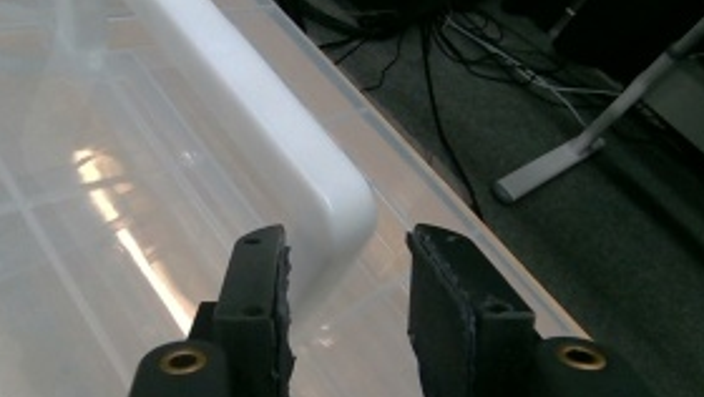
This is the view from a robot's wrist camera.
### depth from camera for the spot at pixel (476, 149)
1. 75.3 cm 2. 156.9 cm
2

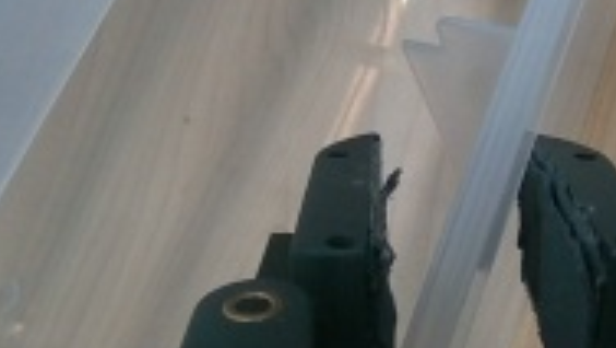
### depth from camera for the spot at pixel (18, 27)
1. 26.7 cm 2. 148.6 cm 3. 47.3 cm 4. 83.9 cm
1

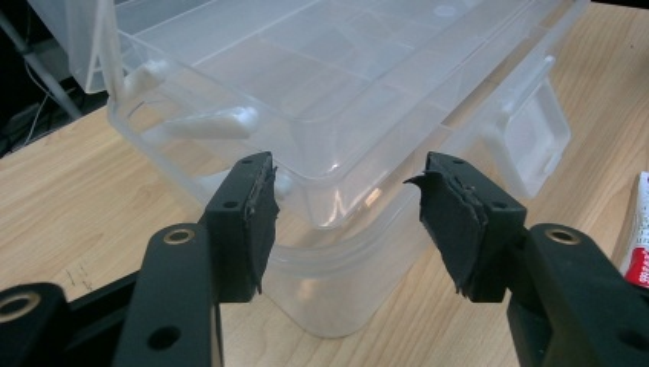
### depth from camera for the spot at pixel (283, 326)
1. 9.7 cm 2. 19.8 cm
2

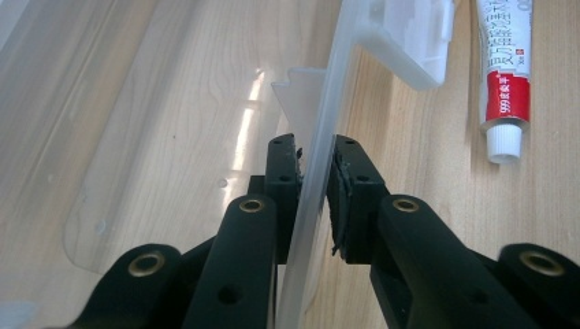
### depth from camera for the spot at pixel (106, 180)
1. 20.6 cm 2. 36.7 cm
1

